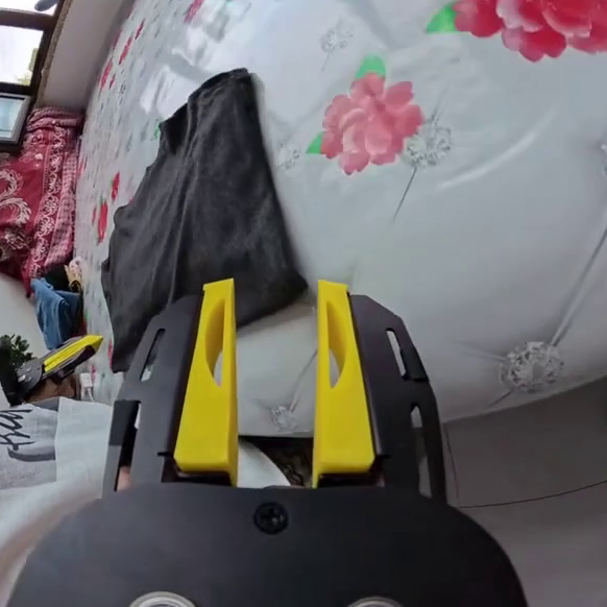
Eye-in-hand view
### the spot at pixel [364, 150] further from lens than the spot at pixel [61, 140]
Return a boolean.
False

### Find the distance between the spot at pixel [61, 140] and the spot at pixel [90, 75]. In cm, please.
I'd say 42.3 centimetres.

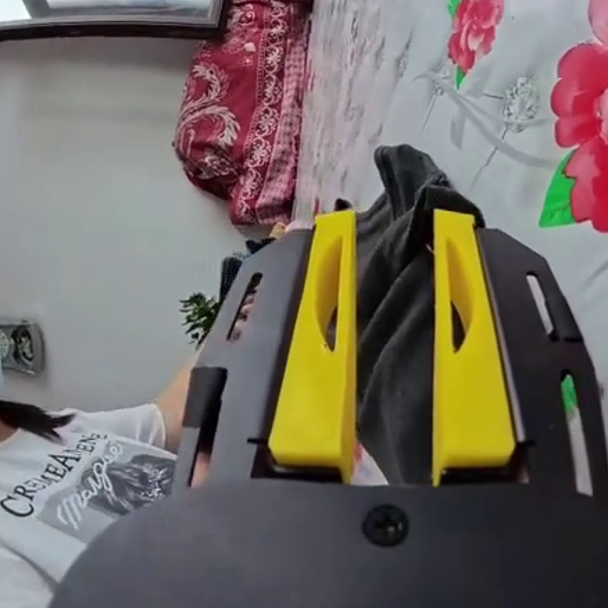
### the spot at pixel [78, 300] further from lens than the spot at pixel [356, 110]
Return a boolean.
True

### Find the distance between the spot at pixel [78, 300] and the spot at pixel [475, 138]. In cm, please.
I'd say 205.2 centimetres.

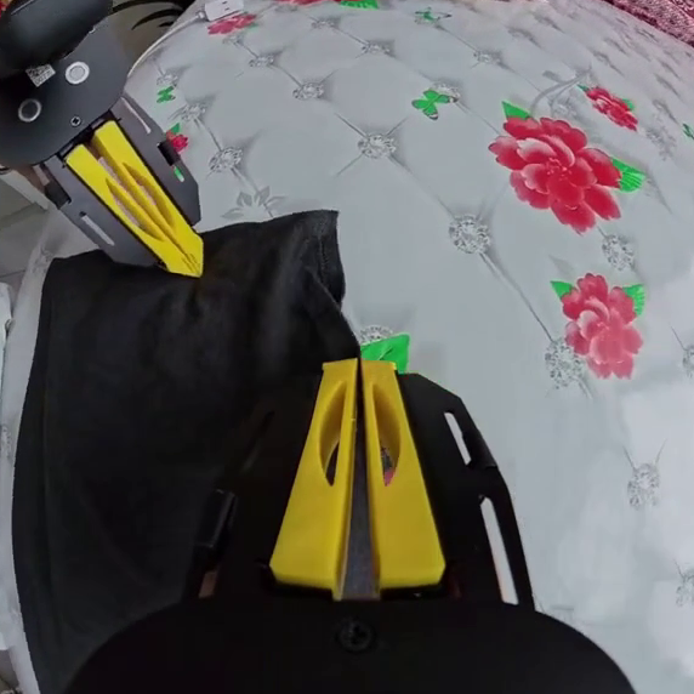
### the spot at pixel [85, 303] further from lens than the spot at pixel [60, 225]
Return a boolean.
False

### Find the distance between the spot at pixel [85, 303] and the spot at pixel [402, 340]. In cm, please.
I'd say 22.2 centimetres.

